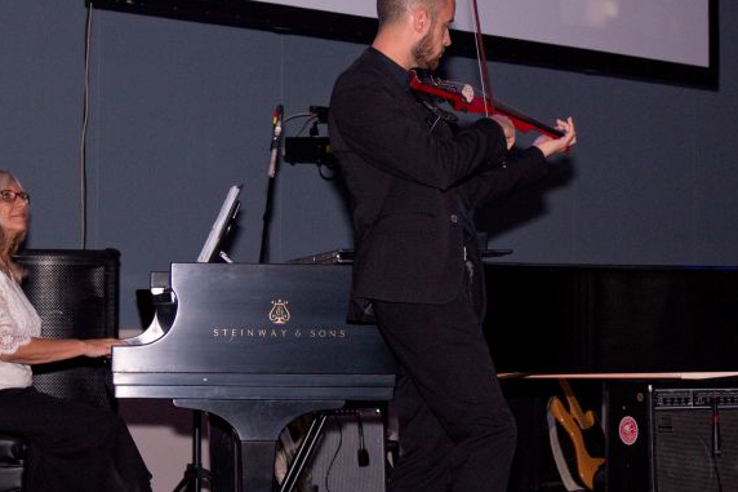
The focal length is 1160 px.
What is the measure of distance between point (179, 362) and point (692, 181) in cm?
388

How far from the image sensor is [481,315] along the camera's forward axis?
9.59 feet

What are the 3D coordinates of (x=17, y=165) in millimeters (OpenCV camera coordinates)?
(-1370, -311, 4447)

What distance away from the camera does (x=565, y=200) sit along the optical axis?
19.0 ft

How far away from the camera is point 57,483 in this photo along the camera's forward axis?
3241 millimetres

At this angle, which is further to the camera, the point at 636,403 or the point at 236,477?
the point at 636,403

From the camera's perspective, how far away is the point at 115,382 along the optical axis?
304cm

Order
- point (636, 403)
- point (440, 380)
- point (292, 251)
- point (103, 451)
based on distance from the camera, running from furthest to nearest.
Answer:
point (292, 251)
point (636, 403)
point (103, 451)
point (440, 380)

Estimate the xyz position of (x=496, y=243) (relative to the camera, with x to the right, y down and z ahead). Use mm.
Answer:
(607, -13, 5581)

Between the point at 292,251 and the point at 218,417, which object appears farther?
the point at 292,251

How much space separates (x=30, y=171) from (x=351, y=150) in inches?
80.3

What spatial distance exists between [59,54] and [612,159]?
9.39 feet

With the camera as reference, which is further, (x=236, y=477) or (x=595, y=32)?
(x=595, y=32)

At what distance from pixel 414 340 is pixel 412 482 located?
37cm

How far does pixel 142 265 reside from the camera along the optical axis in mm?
4711

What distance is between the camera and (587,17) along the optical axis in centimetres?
572

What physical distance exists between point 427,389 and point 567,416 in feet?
9.00

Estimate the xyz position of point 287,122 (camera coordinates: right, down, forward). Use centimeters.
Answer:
(-36, -54, 505)

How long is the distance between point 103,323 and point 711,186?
365 cm

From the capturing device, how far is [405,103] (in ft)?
9.27

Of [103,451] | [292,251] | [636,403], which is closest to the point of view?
[103,451]

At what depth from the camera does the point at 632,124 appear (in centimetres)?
602

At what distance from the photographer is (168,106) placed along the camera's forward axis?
15.6 feet
